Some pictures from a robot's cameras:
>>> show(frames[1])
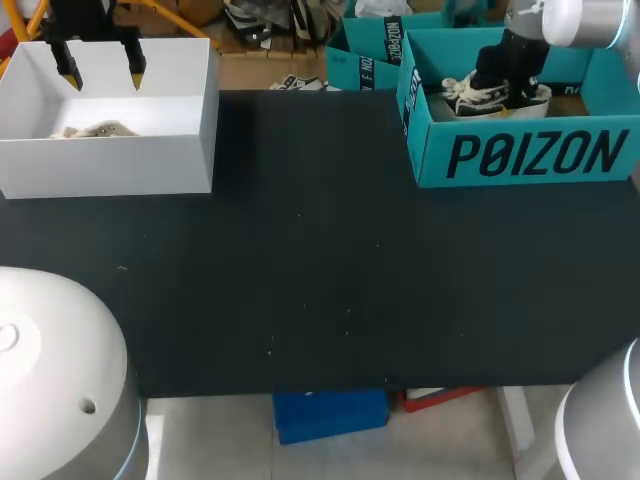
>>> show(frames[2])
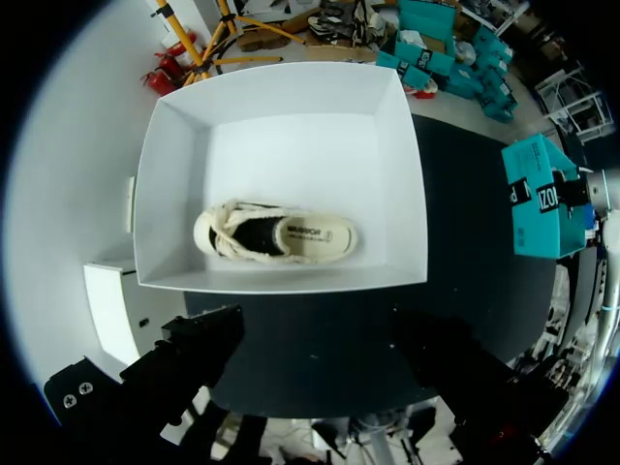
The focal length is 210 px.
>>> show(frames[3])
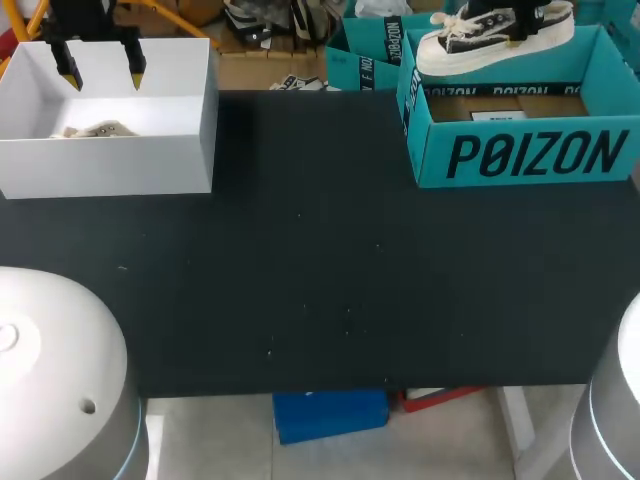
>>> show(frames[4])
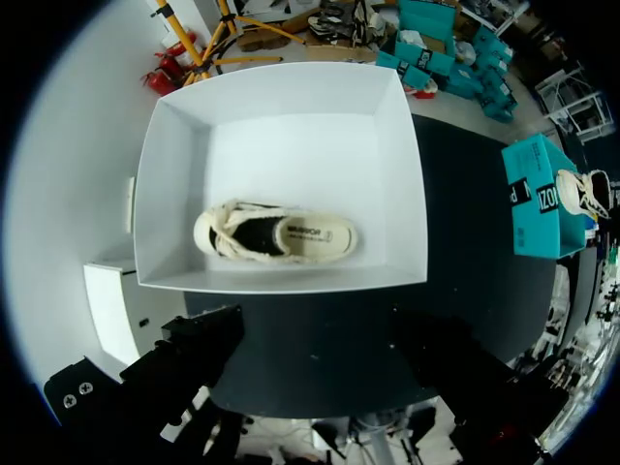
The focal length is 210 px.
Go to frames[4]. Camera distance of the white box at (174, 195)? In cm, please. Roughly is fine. Close to 30 centimeters.
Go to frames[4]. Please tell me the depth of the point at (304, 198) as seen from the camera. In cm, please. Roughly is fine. 34 centimeters.
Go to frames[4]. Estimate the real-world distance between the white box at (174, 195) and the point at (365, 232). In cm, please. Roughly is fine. Estimated: 35 centimeters.
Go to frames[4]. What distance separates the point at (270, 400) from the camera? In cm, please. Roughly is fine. That's 35 centimeters.
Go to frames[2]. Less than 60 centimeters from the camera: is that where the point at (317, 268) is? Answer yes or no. Yes
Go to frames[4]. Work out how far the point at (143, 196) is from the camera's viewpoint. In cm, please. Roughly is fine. Maybe 22 centimeters.
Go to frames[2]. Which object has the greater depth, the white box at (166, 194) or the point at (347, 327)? The point at (347, 327) is the more distant one.
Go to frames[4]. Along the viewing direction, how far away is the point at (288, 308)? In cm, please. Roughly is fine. It's roughly 34 centimeters from the lens.
